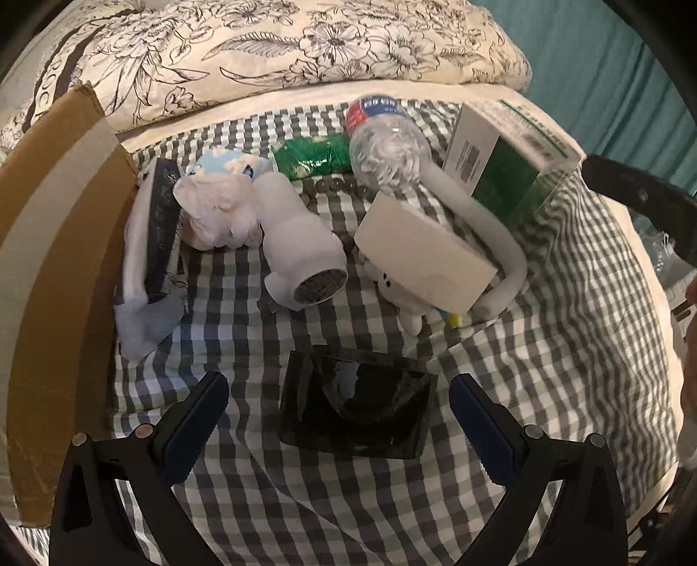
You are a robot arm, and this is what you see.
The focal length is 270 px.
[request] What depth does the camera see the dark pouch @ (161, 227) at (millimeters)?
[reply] The camera is 121 millimeters from the dark pouch @ (161, 227).
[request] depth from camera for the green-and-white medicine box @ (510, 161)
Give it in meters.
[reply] 0.131 meters from the camera.
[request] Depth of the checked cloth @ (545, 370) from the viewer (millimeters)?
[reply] Approximately 144 millimeters.
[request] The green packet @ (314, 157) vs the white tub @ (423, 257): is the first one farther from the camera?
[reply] yes
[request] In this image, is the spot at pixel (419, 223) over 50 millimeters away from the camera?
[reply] yes
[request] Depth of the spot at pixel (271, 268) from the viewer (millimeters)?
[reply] Looks like 147 millimeters.
